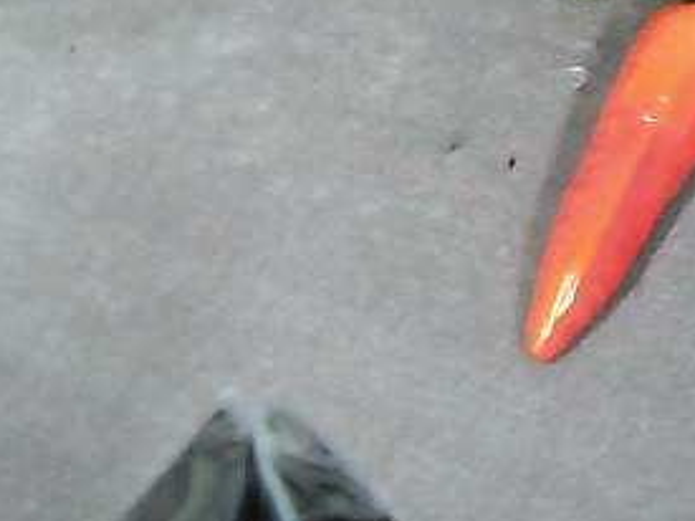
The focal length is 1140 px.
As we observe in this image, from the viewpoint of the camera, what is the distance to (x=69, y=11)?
1.738 feet

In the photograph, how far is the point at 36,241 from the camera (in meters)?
0.464

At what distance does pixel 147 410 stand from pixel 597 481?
0.520 ft

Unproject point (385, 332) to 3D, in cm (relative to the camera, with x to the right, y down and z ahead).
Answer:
(1.3, 2.6, 41.3)

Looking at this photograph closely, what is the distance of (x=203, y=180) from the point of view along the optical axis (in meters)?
0.462

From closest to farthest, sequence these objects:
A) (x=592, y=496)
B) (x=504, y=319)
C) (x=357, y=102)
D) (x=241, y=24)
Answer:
(x=592, y=496) < (x=504, y=319) < (x=357, y=102) < (x=241, y=24)

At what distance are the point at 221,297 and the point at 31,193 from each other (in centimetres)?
10.7

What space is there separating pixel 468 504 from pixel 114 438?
0.129 metres

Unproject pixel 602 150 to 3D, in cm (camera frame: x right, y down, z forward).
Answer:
(8.8, -3.8, 40.1)

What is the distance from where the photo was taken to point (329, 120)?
1.528 feet

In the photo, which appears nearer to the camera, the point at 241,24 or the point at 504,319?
the point at 504,319

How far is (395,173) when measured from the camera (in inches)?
17.59

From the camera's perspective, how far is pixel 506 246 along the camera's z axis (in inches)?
16.59

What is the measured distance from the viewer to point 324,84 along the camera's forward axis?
476 millimetres

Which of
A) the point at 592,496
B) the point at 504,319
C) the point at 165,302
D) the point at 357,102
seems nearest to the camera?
the point at 592,496

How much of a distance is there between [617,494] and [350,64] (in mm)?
207

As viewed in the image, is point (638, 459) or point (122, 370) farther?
point (122, 370)

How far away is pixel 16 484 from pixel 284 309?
0.117 m

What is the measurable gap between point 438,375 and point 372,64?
0.144 m

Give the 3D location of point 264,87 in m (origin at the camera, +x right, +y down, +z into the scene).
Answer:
(-0.035, -0.074, 0.482)

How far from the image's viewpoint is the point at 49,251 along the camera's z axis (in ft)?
1.511

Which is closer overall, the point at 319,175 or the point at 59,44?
the point at 319,175

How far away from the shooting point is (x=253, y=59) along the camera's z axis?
1.608ft
